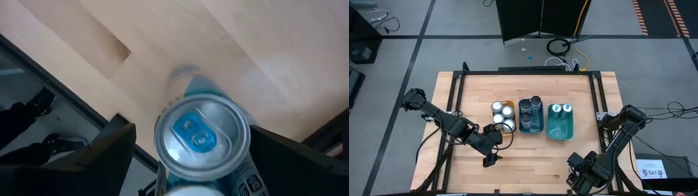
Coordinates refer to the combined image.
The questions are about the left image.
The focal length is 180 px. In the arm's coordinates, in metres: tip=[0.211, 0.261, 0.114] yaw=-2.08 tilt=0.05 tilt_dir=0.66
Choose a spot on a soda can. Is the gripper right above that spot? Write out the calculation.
Soda can: pixel (201, 142)
Where the gripper would land: (192, 129)
Offset right in the picture: about 0.004 m
Offset up in the picture: about 0.001 m
Picture right, in the arm's axes = (cos(yaw), sin(yaw)) = (cos(-2.08), sin(-2.08)) = (-0.487, -0.873)
Picture up, in the arm's axes = (-sin(yaw), cos(yaw)) = (0.873, -0.487)
Move = offset right * picture right + offset up * picture up = 0.004 * (-0.487, -0.873) + 0.001 * (0.873, -0.487) = (-0.001, -0.004) m
Goal = tip + move = (0.211, 0.261) + (-0.001, -0.004) = (0.210, 0.257) m
Length of the move = sqrt((-0.001)^2 + (-0.004)^2) = 0.004 m
Lined up (within 0.02 m)? 0.004 < 0.02, so yes
